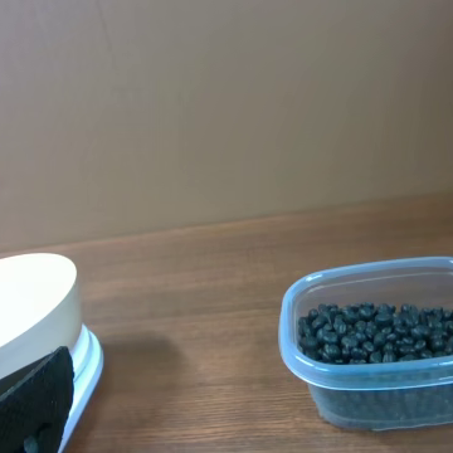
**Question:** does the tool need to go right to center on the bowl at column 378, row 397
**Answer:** Yes

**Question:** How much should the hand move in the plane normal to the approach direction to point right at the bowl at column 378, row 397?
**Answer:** 6.6 centimetres right, then 13.3 centimetres down

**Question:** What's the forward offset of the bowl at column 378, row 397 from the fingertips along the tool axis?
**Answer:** Approximately 11.6 centimetres

